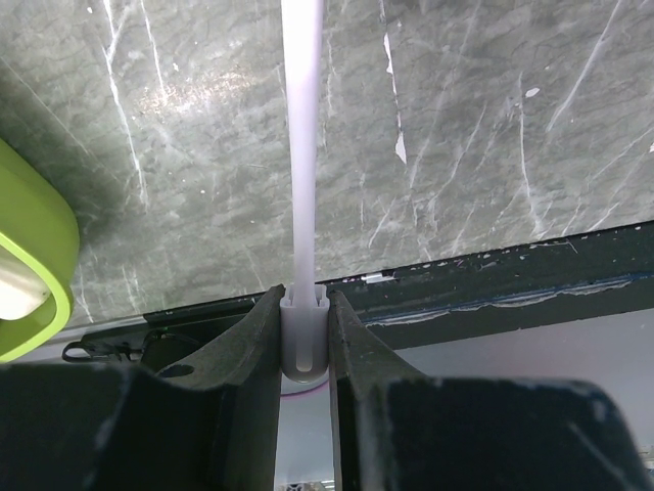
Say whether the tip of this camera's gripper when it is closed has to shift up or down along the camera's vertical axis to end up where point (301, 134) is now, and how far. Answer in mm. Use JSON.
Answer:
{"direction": "up", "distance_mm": 47}

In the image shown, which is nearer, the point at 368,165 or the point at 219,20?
the point at 219,20

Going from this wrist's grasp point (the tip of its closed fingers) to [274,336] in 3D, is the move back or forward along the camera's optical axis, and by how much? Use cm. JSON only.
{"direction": "back", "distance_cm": 5.4}

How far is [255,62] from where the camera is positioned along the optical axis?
0.781ft

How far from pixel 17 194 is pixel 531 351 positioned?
1.598 feet

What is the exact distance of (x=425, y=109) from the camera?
0.26 m

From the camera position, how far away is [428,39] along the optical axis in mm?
230

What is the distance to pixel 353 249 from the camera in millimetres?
340

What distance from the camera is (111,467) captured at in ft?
0.10

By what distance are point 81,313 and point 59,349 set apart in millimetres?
73

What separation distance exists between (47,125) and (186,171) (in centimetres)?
9.2

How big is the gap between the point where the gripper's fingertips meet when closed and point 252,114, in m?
0.16

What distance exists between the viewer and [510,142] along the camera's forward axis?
274mm

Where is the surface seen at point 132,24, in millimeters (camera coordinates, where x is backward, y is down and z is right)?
(-223, -126, -109)

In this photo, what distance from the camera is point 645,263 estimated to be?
352mm

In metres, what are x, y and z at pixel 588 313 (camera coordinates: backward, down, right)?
(-0.395, 0.065, 0.261)

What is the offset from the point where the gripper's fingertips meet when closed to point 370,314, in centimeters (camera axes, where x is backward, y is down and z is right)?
(-24.7, 4.8, 5.0)

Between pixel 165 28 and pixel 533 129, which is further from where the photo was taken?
pixel 533 129

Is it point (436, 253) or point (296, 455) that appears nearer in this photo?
point (436, 253)

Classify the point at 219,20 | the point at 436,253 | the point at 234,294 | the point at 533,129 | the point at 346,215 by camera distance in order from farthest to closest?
the point at 234,294
the point at 436,253
the point at 346,215
the point at 533,129
the point at 219,20

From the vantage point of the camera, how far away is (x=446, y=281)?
36.7cm

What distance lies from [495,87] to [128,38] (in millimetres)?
222

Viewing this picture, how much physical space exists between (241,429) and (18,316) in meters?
0.28

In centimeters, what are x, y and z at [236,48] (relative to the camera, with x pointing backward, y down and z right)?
(-23.2, -11.6, -5.2)

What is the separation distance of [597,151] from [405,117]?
14.2 cm

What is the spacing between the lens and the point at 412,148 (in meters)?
0.28

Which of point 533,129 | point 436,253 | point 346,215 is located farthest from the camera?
point 436,253
